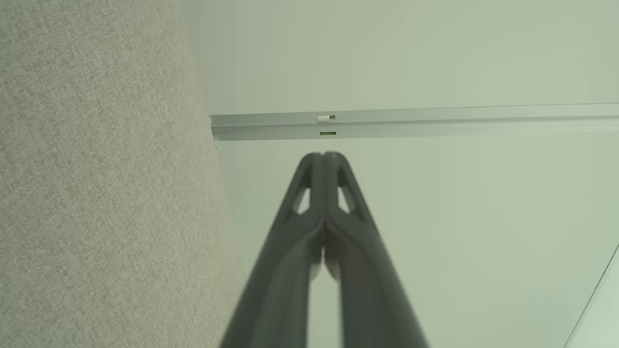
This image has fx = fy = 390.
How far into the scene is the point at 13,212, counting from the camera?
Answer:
16.1 cm
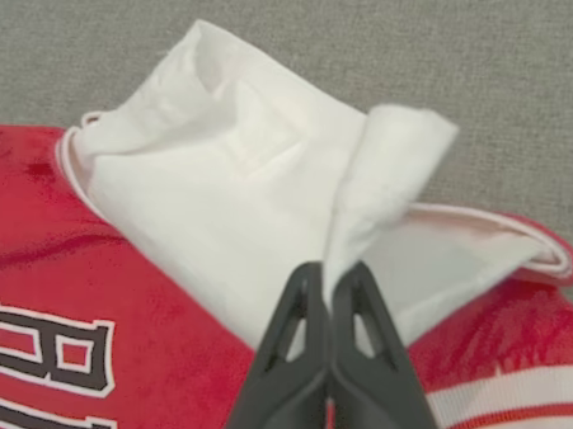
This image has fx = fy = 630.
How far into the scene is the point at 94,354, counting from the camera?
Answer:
21.9 cm
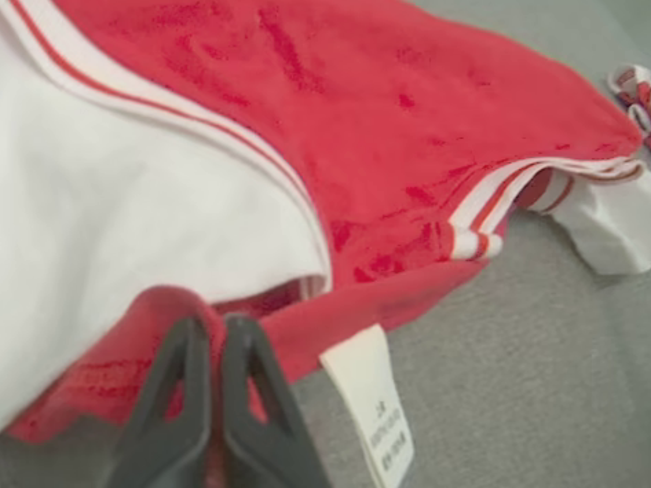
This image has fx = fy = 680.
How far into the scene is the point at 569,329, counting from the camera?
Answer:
31.7 cm
